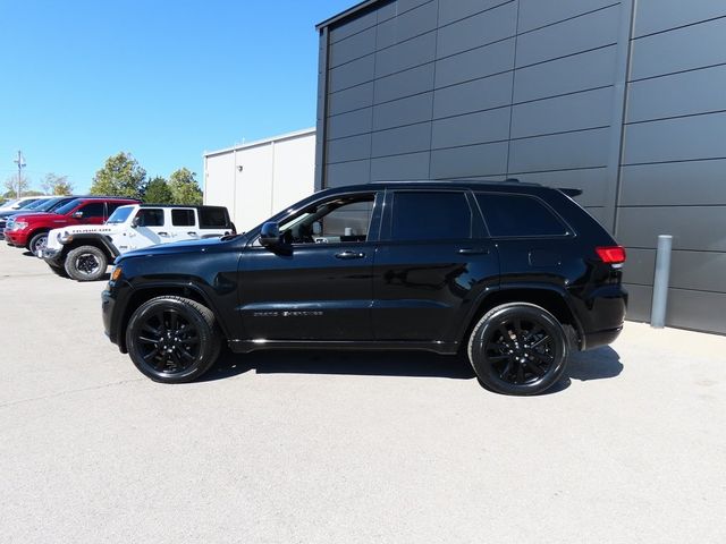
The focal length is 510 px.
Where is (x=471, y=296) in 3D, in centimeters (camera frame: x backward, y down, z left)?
(-438, 21, -93)

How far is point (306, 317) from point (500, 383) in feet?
5.81

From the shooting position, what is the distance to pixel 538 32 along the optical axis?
359 inches

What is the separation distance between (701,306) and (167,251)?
23.1 ft

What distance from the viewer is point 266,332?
14.8ft

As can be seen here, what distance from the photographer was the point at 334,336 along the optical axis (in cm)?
449

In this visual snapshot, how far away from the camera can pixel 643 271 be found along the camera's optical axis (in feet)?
25.5

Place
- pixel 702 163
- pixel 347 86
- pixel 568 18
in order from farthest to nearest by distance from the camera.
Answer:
pixel 347 86 → pixel 568 18 → pixel 702 163

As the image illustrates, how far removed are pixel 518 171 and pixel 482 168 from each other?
2.96 feet

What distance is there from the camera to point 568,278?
14.2 ft

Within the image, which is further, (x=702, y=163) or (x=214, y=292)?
(x=702, y=163)

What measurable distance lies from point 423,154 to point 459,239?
749 cm

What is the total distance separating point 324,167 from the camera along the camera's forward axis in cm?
1485

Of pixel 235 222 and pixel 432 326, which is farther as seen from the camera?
pixel 235 222

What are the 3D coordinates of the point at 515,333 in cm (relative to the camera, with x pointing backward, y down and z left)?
(-442, 54, -132)

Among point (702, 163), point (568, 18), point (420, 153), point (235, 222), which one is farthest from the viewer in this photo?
point (235, 222)

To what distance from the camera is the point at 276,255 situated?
4.46m

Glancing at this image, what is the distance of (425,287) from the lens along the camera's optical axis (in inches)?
173

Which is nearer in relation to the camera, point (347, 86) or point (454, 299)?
point (454, 299)

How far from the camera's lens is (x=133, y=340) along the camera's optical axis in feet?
15.0

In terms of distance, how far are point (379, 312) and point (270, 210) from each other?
17.7 metres

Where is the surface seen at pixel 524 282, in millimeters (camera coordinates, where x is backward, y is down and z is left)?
(-4375, 92, -1387)

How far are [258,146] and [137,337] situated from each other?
1909cm
